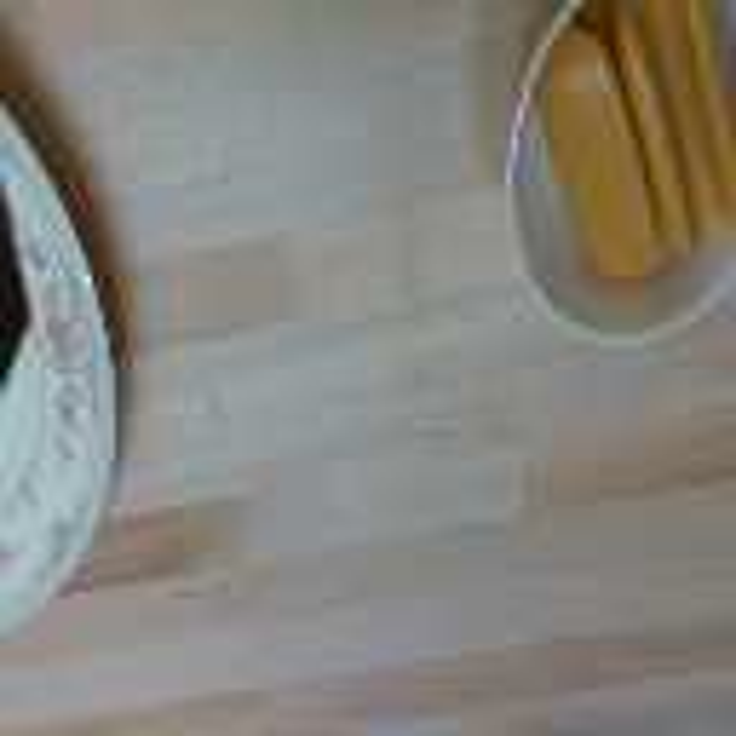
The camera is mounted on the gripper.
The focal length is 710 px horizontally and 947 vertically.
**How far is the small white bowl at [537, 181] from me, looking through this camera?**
About 323 mm.

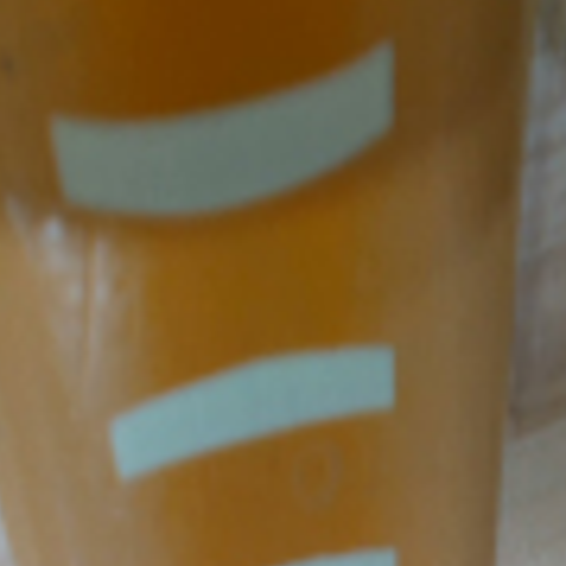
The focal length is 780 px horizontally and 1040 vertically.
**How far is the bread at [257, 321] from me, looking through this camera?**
About 59 mm.

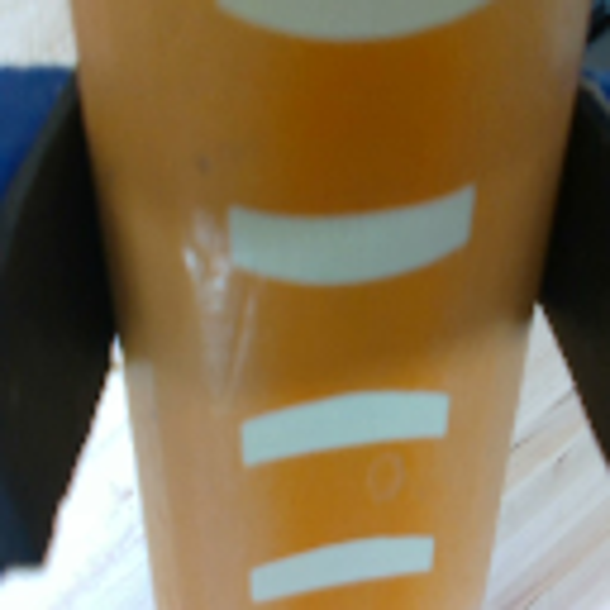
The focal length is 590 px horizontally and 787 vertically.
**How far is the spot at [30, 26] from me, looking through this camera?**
About 272 mm.

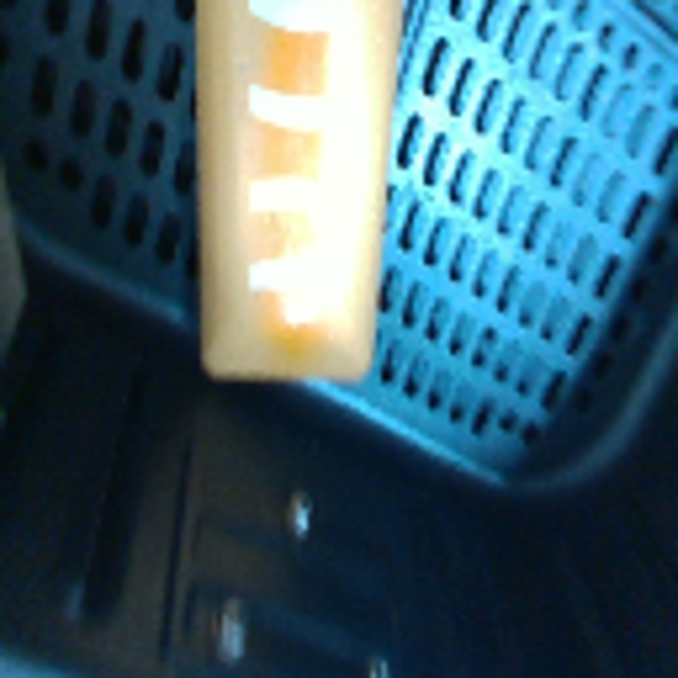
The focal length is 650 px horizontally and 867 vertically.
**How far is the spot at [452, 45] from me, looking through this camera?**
About 265 mm.

